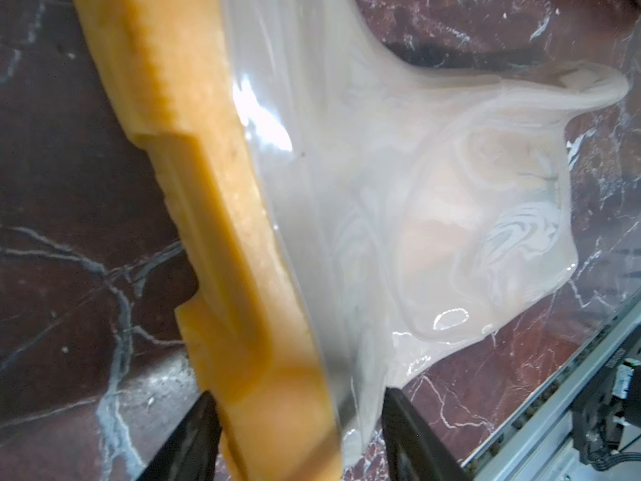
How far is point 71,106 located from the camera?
0.311ft

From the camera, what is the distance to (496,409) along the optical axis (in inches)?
10.46

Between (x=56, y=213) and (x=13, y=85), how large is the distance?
38 mm

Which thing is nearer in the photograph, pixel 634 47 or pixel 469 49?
pixel 469 49

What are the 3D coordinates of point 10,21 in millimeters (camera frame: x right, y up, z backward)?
(-93, 61, -84)

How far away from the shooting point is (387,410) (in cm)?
9.5

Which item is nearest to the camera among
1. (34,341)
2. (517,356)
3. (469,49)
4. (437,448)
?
(437,448)

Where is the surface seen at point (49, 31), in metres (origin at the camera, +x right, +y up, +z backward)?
(-0.085, 0.062, -0.089)

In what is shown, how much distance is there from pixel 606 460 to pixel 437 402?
0.290m

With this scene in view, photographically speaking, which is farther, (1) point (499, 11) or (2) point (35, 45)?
(1) point (499, 11)

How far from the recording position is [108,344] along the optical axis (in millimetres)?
109

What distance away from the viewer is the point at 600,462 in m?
0.359

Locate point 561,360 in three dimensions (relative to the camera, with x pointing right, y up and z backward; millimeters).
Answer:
(233, -108, -324)

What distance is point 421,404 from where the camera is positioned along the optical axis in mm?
212

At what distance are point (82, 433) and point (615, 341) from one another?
52.8 cm

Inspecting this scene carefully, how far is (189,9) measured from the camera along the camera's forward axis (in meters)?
0.058

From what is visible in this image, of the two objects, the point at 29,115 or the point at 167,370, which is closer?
the point at 29,115

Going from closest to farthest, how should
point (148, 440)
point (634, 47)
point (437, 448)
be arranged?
point (437, 448), point (148, 440), point (634, 47)

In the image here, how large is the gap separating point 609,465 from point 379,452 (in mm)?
341

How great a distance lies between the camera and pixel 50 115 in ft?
0.302

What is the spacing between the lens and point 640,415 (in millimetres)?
363

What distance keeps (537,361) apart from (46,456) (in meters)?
0.347

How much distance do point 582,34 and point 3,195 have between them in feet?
1.326
